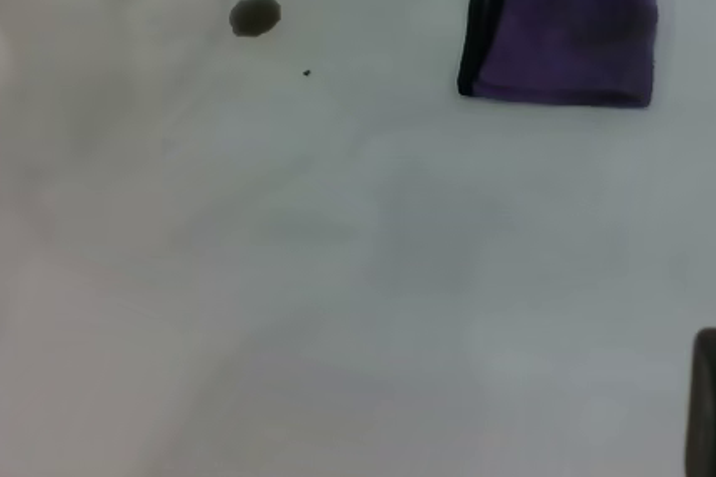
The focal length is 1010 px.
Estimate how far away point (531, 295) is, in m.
0.505
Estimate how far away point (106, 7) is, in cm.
63.1
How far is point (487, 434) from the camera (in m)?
0.471
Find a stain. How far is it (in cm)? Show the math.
Position in the image: (253, 14)
Endpoints: (230, 24), (280, 7)
Span in pixels = √((280 - 230)² + (24 - 7)²) = 53 px
Physical span ≈ 3.2 cm
Distance from the camera = focal length × physical span / span in pixels = 1010 × 3.2 / 53 = 61.0 cm
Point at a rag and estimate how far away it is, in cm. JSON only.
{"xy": [569, 20], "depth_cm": 56.9}
